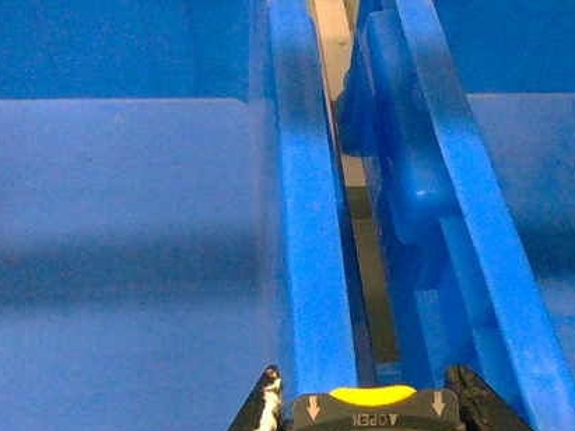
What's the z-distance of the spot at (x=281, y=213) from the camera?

about 17.1 cm

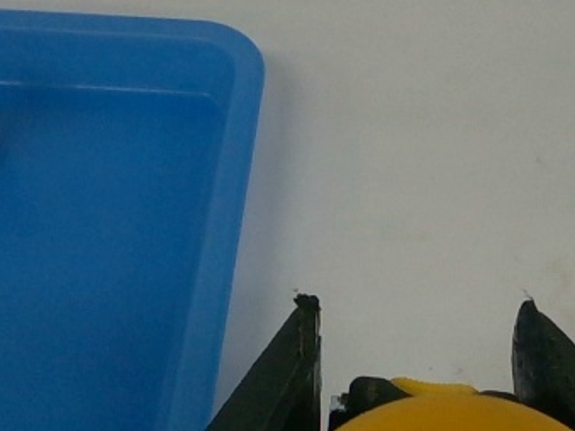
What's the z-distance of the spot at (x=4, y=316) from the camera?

about 28.4 cm

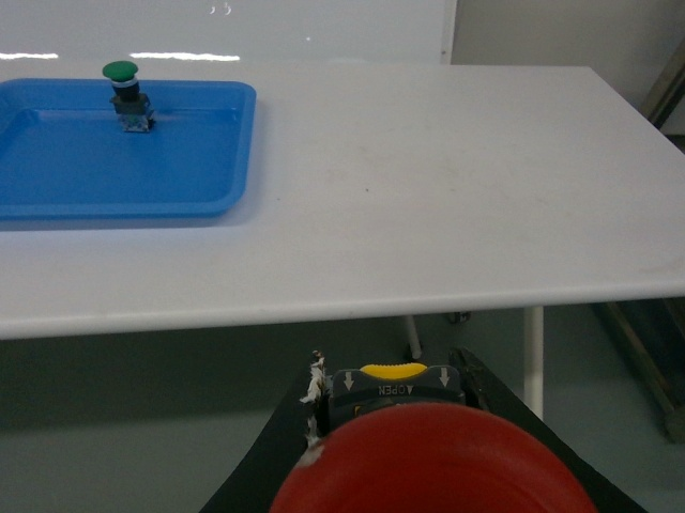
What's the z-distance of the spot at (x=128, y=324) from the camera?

about 36.4 cm

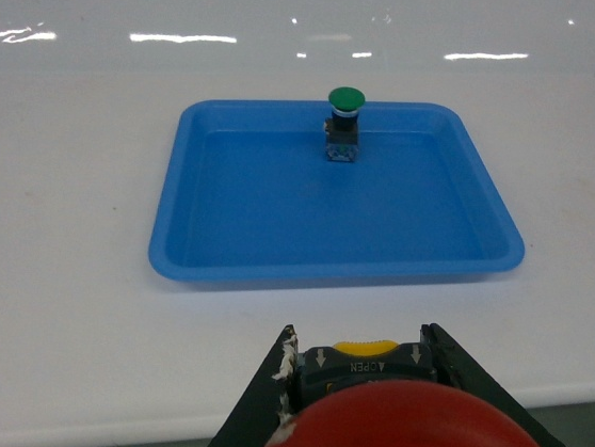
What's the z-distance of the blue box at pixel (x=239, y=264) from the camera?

about 38.6 cm

